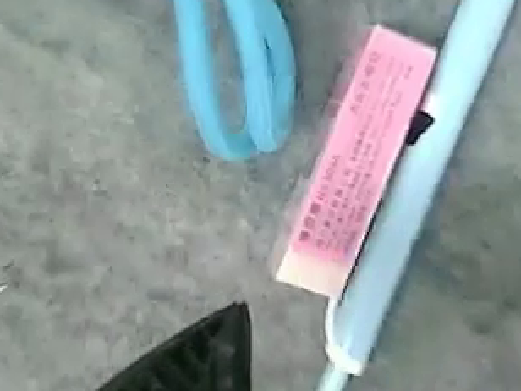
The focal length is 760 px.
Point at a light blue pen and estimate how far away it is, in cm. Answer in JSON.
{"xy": [356, 313], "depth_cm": 17.6}
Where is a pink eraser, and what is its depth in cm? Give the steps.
Position in the image: (381, 92)
Edge pixels: (301, 287), (403, 37)
Size in pixels = √((403 - 301)² + (287 - 37)²) = 270 px
Actual size ≈ 5.9 cm
Depth = focal length · actual size / size in pixels = 760 · 5.9 / 270 = 16.6 cm
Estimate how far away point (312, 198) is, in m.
0.165
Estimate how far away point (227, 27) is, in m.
0.172
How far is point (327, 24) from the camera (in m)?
0.175
